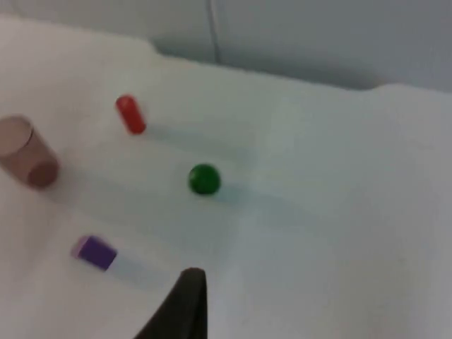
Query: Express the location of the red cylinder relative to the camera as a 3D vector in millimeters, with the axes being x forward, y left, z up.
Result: (610, 140, 112)
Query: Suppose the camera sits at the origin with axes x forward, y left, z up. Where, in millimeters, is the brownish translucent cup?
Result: (562, 256, 30)
